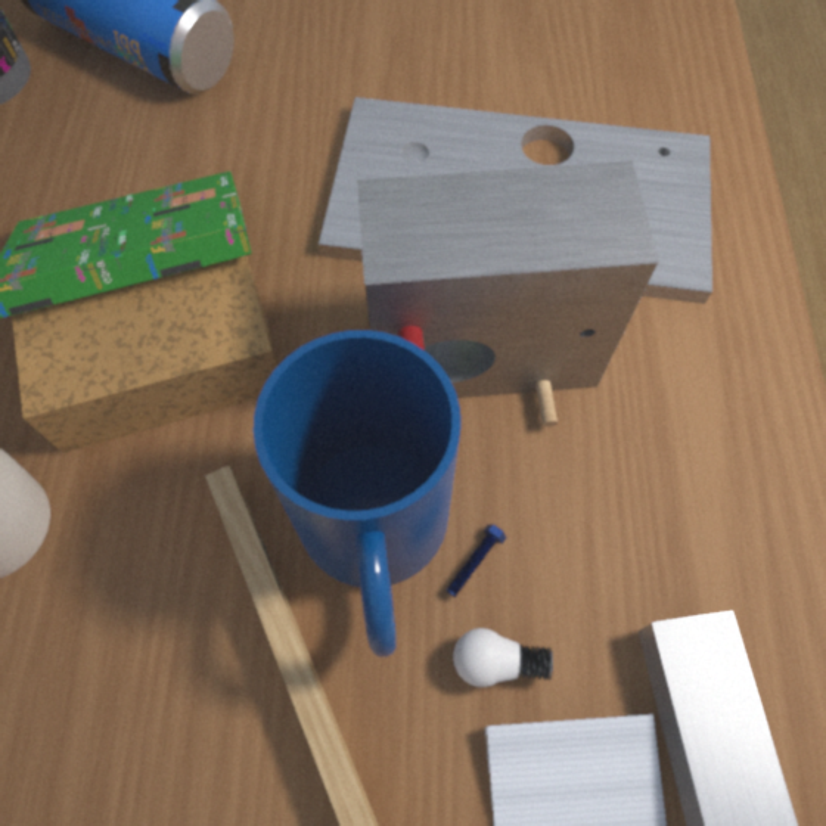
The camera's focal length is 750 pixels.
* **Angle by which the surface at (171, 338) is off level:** 0°
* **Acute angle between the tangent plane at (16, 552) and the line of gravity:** 4°
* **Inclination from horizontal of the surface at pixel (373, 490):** 0°
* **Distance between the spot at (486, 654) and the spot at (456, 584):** 37 mm
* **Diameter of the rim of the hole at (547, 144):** 31 mm
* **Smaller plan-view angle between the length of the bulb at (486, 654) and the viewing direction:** 84°
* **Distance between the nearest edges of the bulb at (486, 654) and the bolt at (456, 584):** 17 mm
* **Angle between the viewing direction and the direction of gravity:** 25°
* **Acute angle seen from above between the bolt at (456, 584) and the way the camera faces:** 38°
